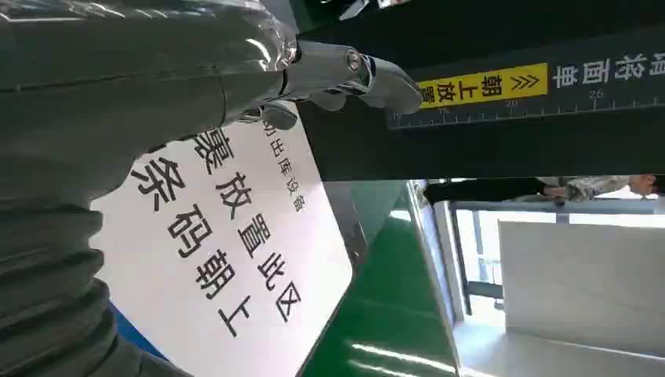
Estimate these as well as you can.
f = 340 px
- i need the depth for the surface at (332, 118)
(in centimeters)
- The surface at (332, 118) sits about 30.6 centimeters away.
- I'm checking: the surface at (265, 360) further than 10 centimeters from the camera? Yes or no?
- yes
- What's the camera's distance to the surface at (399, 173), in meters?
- I'd say 0.303 meters.
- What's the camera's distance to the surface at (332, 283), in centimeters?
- Roughly 36.8 centimeters from the viewpoint.
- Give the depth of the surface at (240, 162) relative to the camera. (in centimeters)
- It's 26.3 centimeters away.
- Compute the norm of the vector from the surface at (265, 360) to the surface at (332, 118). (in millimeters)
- Straight line: 216 millimeters.
